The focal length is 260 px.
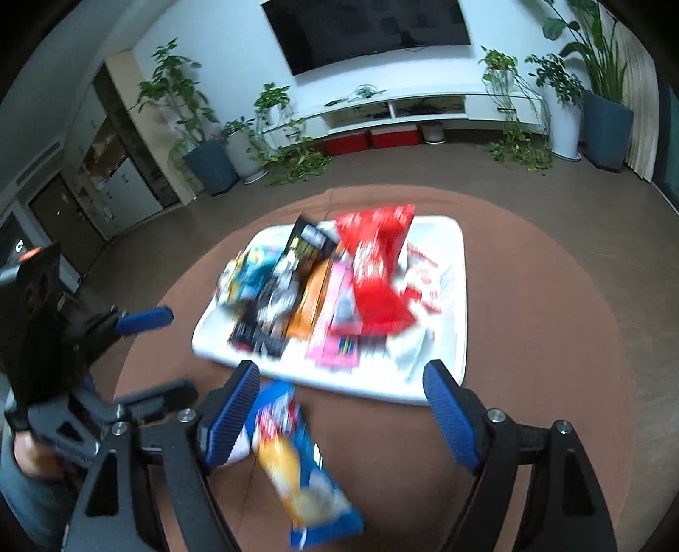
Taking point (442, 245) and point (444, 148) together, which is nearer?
point (442, 245)

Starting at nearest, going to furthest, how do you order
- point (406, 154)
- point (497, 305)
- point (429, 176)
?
point (497, 305), point (429, 176), point (406, 154)

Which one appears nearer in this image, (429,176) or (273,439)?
(273,439)

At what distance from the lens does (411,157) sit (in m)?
1.57

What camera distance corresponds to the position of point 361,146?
71.07 inches

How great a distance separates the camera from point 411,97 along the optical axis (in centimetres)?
130.7

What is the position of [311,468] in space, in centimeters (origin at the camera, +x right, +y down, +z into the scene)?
(-2.1, 12.7, 16.0)

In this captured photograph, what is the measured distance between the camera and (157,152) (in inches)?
80.58

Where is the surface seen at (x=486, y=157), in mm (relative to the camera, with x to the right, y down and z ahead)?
(966, -908, 1339)

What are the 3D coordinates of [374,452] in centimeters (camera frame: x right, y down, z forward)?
(2.6, 12.0, 17.2)

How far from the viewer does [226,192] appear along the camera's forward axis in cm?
227.3

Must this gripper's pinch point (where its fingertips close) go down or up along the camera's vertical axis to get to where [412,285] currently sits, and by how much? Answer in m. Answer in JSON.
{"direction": "up", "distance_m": 0.046}

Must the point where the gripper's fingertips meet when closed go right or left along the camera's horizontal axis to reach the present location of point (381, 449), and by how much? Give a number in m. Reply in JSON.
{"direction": "right", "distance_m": 0.030}

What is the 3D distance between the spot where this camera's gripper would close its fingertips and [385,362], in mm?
97

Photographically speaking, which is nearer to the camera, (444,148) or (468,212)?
(468,212)

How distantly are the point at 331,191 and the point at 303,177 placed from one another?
1586mm

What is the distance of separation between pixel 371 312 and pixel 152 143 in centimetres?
324.0

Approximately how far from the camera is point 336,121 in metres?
1.71

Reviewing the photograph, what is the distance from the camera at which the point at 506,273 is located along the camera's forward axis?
0.24 metres

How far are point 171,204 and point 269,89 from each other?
2037 mm

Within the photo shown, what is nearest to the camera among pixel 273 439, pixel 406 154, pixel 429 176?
pixel 273 439

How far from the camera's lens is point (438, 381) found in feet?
0.29

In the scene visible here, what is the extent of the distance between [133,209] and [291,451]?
424.6 cm

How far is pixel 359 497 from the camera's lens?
0.494 ft

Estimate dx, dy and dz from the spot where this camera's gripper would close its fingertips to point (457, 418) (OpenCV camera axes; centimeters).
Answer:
(3.5, 0.2, -6.1)

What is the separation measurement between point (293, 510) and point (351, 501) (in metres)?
0.04

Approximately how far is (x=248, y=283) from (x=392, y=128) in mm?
1900
